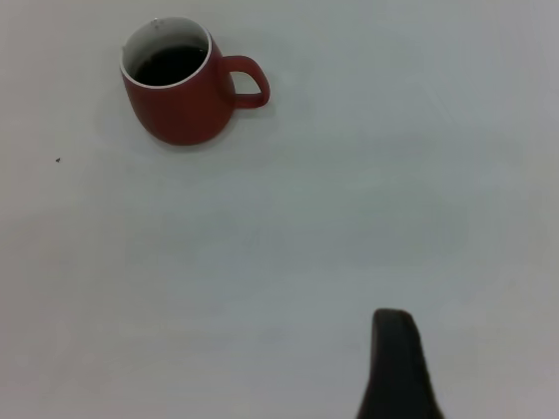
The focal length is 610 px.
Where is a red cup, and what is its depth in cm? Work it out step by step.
Location: (187, 112)
Endpoints: (153, 20), (222, 129)
Span in pixels = √((222 − 153)² + (129 − 20)²) = 129 px
Actual span ≈ 11.7 cm
Depth = focal length × actual span / span in pixels = 610 × 11.7 / 129 = 55.3 cm
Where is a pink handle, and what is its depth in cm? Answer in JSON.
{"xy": [231, 64], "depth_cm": 54.5}
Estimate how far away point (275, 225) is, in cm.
53.3
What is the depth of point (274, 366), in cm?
47.3
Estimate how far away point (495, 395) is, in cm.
45.4
